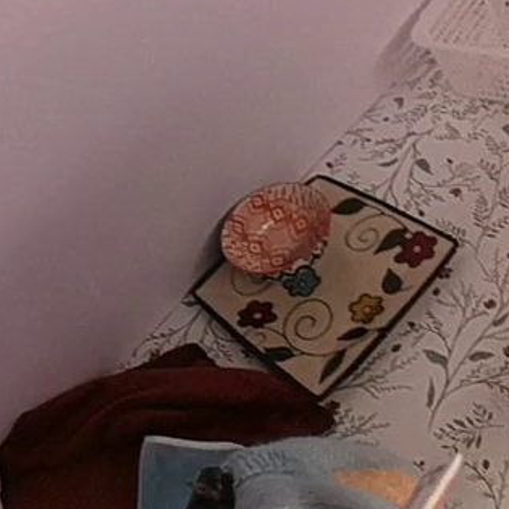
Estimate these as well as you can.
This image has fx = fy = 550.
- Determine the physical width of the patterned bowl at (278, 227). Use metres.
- It's about 0.119 metres across.
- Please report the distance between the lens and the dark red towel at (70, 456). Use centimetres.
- I'd say 51.2 centimetres.
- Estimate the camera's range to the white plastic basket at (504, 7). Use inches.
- About 28.6 inches from the camera.
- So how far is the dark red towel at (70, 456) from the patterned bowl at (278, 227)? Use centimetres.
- Around 33.2 centimetres.
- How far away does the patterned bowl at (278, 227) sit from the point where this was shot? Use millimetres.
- Looks like 600 millimetres.
